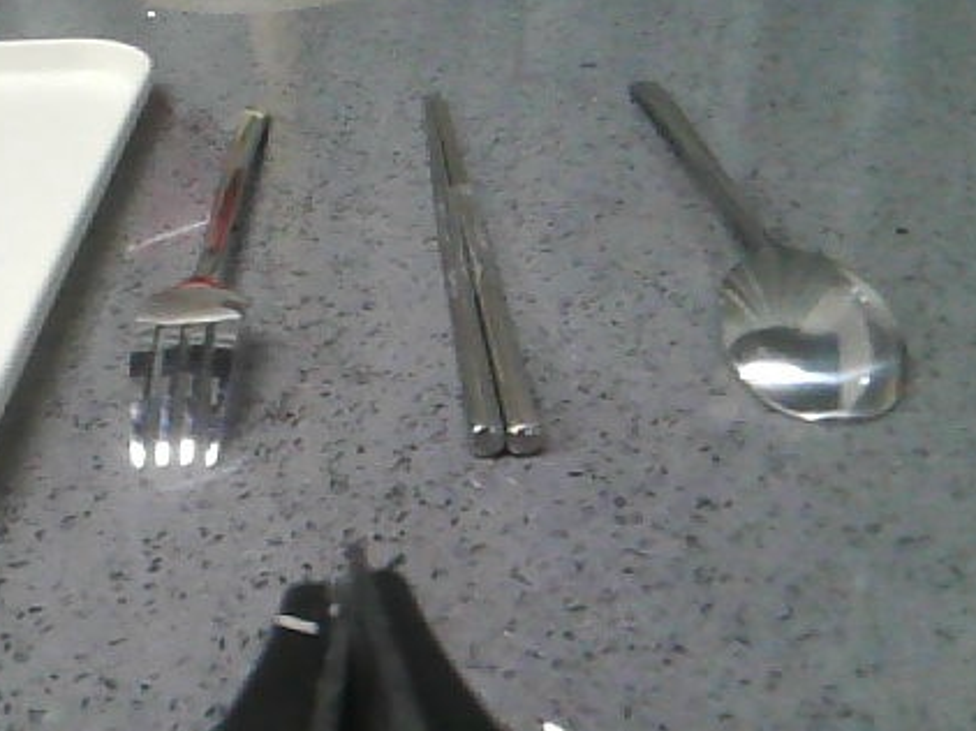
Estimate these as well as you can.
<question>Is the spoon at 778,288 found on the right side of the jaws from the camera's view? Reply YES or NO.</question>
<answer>YES</answer>
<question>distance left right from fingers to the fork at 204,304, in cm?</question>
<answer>3.2 cm to the left, more or less.</answer>
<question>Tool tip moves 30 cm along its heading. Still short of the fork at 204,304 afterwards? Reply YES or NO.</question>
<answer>NO</answer>
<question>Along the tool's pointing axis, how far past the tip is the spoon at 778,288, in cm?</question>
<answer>15.2 cm more.</answer>
